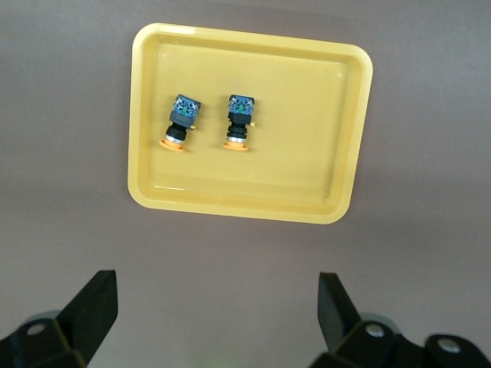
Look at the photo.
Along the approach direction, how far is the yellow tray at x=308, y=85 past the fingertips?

36.5 cm

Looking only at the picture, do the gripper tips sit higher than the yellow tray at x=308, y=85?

no

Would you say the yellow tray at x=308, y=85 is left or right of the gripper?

right

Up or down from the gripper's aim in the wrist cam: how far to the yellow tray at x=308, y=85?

12.3 cm up

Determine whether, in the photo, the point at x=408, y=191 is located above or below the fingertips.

above

